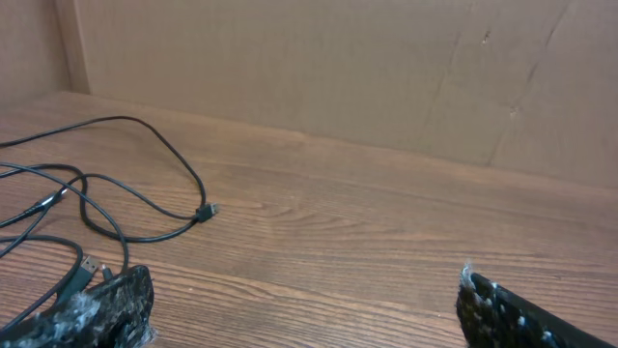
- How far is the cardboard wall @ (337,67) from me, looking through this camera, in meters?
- 0.563 m.
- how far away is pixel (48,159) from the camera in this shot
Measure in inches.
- Maybe 16.6 in.
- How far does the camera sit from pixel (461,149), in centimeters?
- 61.4 cm, roughly.
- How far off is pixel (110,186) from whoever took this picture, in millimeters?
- Close to 390 mm.
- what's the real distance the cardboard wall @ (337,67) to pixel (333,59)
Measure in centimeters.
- My estimate is 1.5 cm.
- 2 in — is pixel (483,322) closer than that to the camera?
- no
